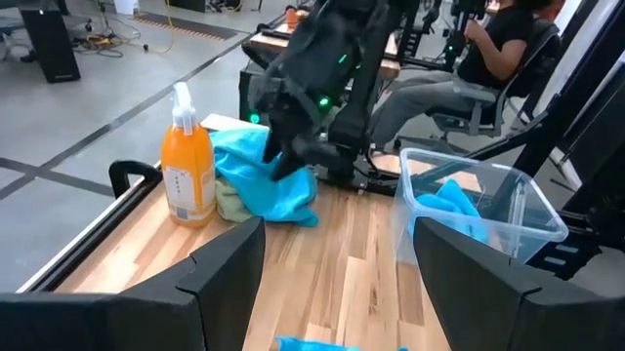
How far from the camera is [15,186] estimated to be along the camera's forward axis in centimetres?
175.6

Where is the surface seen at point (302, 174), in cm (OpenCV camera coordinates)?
(-2.5, -0.8, 65.0)

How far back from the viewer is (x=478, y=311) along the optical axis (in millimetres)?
72

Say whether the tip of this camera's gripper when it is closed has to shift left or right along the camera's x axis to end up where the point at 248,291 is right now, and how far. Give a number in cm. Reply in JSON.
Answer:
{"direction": "left", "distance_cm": 2.8}

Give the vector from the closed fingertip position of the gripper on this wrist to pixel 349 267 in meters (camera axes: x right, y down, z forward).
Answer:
(0.051, 0.140, 0.451)

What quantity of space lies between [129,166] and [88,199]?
4.751ft

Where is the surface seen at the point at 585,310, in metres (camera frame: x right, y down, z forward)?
(0.041, 0.020, 0.048)

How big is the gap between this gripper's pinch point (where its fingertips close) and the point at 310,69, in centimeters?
27.2

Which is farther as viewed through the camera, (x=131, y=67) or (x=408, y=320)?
(x=131, y=67)

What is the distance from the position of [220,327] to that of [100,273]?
53.0 centimetres

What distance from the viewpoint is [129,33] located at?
13.239ft

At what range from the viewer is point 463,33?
62.05 inches

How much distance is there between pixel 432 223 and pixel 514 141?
2.050ft

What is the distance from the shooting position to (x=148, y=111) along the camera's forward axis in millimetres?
2637

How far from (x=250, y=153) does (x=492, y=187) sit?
1.635 ft

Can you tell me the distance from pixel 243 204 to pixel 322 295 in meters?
0.226

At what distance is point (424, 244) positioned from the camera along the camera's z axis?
98 mm

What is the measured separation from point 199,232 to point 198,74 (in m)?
3.197

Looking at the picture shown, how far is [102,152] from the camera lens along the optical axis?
6.921 ft

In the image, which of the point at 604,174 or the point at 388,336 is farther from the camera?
the point at 604,174

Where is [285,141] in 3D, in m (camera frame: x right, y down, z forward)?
(-0.038, -0.048, 0.417)

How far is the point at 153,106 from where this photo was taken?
8.876ft

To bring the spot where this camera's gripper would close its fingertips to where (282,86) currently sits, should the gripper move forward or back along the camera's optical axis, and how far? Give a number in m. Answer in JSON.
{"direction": "forward", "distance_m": 0.252}

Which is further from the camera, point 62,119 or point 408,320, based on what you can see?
point 62,119

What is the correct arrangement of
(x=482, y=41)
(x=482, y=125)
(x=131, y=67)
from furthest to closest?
(x=131, y=67)
(x=482, y=125)
(x=482, y=41)

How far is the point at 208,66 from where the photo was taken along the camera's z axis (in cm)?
356.4

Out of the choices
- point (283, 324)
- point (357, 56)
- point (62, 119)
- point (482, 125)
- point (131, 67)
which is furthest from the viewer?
point (131, 67)
